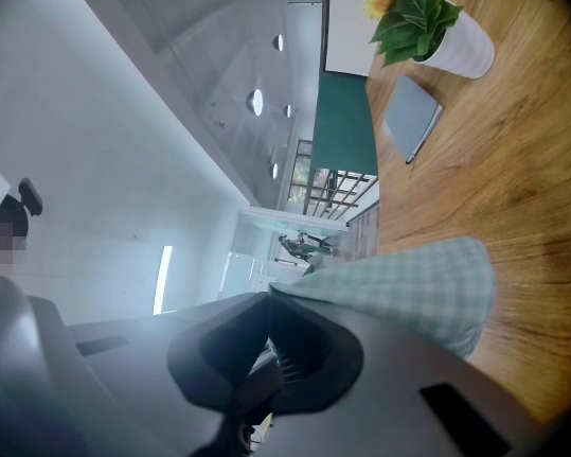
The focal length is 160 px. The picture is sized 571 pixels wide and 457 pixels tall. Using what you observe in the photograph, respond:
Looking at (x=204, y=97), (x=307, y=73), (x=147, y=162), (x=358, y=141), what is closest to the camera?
(x=358, y=141)

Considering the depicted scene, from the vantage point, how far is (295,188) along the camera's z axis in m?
5.040

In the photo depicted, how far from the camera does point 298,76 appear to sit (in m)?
3.820

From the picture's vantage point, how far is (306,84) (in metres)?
4.044

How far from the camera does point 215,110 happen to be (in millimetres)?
2600

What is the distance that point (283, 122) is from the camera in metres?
5.053

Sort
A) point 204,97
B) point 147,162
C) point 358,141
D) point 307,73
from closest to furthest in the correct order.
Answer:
point 358,141
point 147,162
point 204,97
point 307,73

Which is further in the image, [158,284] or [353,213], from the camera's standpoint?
[353,213]

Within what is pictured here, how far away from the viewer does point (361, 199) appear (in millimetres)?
2255

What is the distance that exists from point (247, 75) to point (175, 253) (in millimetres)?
4779

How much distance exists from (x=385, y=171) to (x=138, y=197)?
117.41 inches

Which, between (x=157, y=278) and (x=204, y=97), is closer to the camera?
(x=157, y=278)

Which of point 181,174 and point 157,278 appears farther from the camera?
point 181,174

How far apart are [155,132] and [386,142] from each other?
6.668 feet

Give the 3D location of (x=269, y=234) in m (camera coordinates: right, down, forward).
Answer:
(-0.386, 0.160, 3.908)

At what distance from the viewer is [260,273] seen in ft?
10.221

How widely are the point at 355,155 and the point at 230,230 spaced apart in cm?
281.2

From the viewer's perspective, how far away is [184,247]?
9.519 ft

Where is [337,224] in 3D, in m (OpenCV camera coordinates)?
(0.992, -0.073, 3.011)

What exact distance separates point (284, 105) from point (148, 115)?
5342 millimetres

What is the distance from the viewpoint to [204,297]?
120.73 inches

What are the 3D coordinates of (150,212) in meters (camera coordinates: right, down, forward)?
(-2.221, -0.228, 2.138)

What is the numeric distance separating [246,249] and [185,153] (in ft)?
8.385
